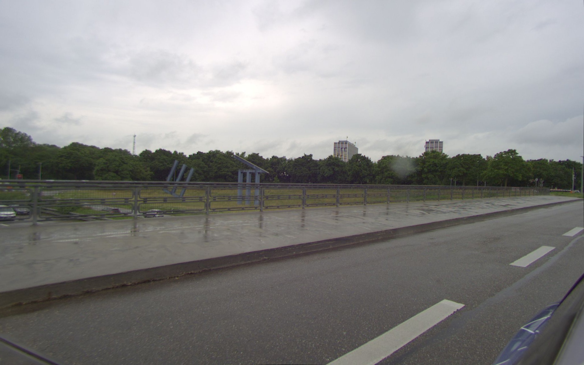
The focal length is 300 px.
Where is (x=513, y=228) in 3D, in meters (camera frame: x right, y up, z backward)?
(7.90, -1.68, -10.58)

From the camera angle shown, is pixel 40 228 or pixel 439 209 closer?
pixel 40 228

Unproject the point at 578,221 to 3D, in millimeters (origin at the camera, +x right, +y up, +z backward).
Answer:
(12479, -1780, -12991)

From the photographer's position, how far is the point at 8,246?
5.23 metres

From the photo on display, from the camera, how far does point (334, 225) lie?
9.05 m

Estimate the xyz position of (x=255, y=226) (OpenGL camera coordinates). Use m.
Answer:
(-0.88, -1.23, -8.18)

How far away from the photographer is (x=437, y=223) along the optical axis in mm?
10845

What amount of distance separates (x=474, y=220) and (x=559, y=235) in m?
3.71

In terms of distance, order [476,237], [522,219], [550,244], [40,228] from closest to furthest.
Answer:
[40,228] < [550,244] < [476,237] < [522,219]

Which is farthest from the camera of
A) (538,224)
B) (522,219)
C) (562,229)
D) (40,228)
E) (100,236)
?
(522,219)

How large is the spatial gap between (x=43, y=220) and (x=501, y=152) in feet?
291

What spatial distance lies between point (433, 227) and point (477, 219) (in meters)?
4.10

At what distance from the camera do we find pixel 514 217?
14394mm

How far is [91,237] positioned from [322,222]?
6031mm

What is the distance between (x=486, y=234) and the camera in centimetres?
941

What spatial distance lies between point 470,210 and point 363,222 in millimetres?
8740

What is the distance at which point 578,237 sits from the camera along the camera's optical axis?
351 inches

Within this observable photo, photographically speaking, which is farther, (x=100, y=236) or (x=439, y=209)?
(x=439, y=209)

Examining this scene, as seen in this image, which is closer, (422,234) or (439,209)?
(422,234)

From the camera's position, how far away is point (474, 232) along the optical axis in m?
9.70

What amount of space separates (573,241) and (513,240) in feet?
5.81

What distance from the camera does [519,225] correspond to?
11563mm

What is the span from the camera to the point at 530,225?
447 inches
